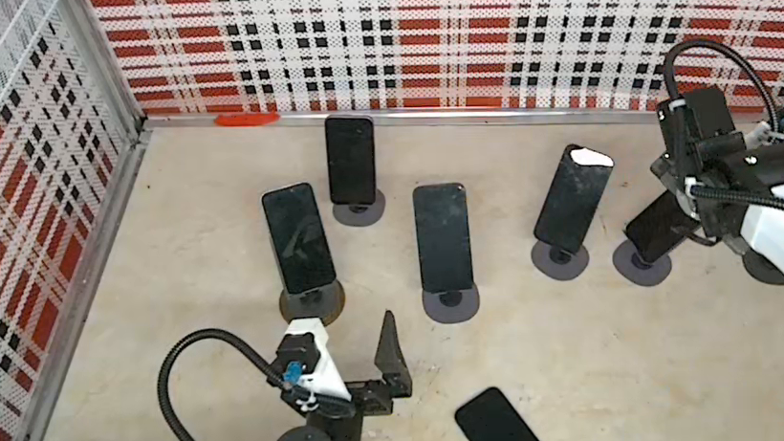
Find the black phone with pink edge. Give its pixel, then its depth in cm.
(577, 189), 97.0 cm
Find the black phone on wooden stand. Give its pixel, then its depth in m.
(304, 257), 0.925 m
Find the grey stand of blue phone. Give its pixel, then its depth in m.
(632, 267), 1.034 m
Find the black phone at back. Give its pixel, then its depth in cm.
(351, 143), 101.1 cm
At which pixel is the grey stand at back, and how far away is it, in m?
(357, 213), 1.105 m
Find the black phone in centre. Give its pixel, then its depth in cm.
(444, 244), 93.8 cm
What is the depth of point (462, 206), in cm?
93.1
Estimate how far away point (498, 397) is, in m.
0.91
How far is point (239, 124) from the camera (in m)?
1.25
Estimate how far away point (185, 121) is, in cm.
127.4
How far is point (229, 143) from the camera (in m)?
1.22
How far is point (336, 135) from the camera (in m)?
1.01
